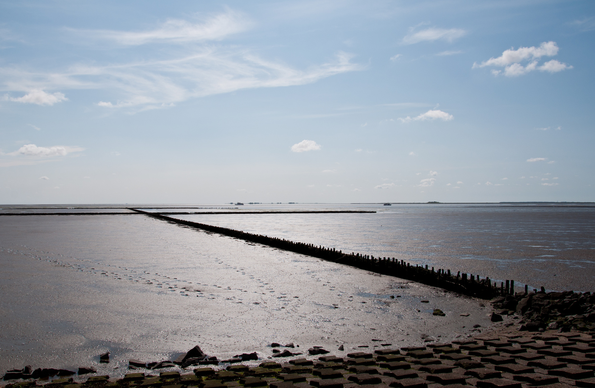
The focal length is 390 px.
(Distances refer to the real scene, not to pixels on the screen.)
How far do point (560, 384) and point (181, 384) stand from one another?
5.57 meters

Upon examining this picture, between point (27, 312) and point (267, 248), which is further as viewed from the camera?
point (267, 248)

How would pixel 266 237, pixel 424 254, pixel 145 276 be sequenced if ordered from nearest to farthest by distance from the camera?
1. pixel 145 276
2. pixel 424 254
3. pixel 266 237

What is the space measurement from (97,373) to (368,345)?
16.8ft

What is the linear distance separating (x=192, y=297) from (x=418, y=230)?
36.8m

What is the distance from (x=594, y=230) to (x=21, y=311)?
178ft

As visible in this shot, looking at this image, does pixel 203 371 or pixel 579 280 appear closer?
pixel 203 371

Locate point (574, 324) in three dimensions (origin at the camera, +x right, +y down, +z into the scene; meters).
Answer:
(6.52, 3.07, 9.16)

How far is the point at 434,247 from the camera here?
27.8m

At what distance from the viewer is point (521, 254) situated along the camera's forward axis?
23.7 m

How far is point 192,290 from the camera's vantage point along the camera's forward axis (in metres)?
13.3

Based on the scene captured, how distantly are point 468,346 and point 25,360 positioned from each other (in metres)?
8.37

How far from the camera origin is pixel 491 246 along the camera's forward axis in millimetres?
28094

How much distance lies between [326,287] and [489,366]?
8.21m

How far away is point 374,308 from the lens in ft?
36.9

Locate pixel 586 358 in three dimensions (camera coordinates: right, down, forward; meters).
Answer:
(4.87, 2.76, 6.55)

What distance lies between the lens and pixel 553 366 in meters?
6.25

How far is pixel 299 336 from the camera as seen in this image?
28.7 ft

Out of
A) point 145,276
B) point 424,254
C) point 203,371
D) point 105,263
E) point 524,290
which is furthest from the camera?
point 424,254

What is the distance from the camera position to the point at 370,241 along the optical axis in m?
33.0

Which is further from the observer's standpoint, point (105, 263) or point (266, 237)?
point (266, 237)

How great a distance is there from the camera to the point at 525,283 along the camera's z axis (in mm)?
15164

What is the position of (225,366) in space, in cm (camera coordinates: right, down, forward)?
(-129, 308, 695)
